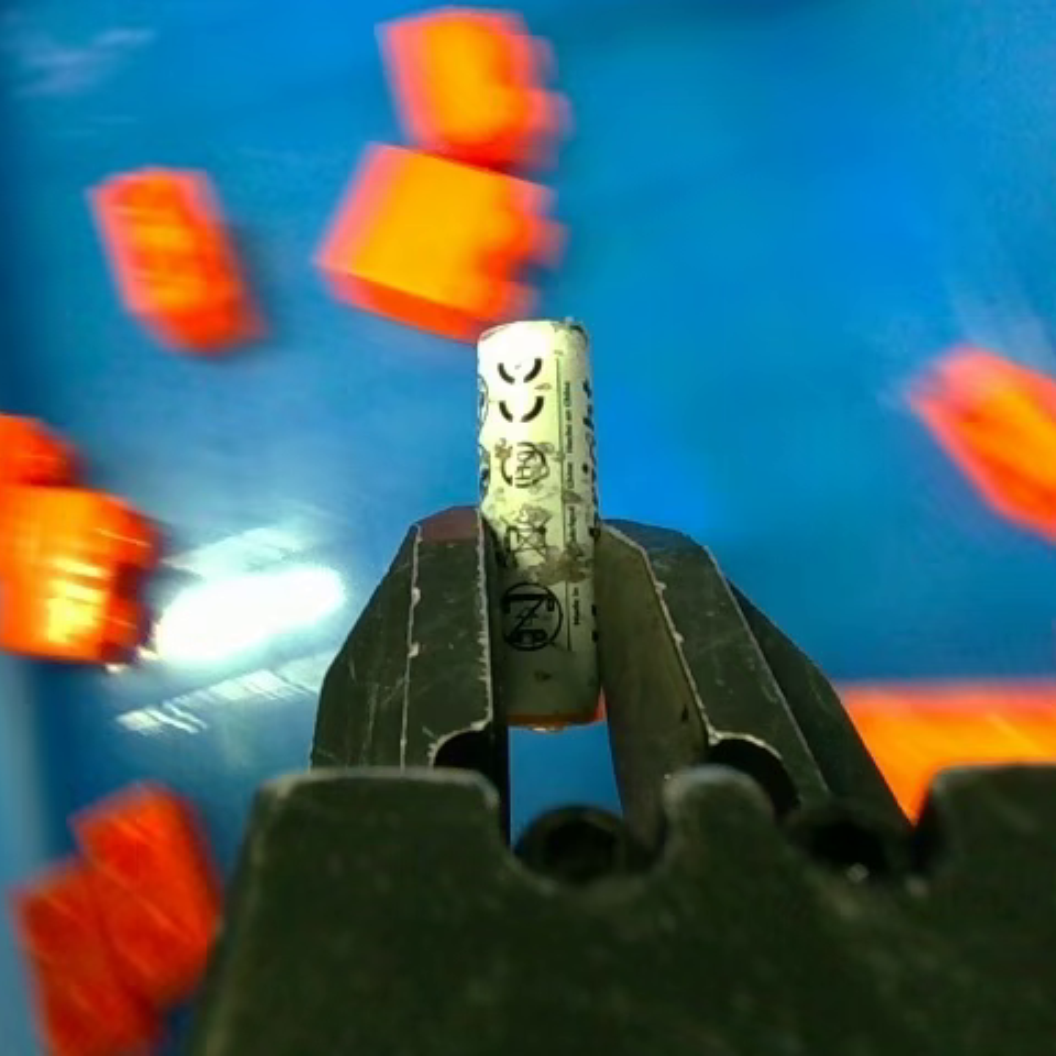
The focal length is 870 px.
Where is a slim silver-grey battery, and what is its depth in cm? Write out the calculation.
Location: (535, 364)
Endpoints: (534, 321), (544, 726)
Apparent size = sqrt((544 - 534)^2 + (726 - 321)^2) = 405 px
Physical size ≈ 4.8 cm
Depth = focal length * physical size / apparent size = 870 * 4.8 / 405 = 10.3 cm
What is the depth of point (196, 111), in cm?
19.2
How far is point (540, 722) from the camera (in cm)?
9.7
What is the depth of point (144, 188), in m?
0.170
